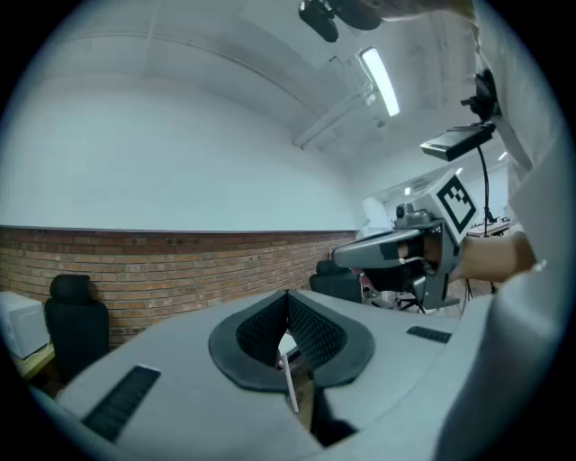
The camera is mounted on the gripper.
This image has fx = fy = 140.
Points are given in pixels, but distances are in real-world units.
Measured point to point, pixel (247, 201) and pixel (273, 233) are 1.4 feet apart.
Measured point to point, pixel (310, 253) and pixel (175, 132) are 6.2 feet apart.
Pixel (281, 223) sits 4.3 feet from the camera.
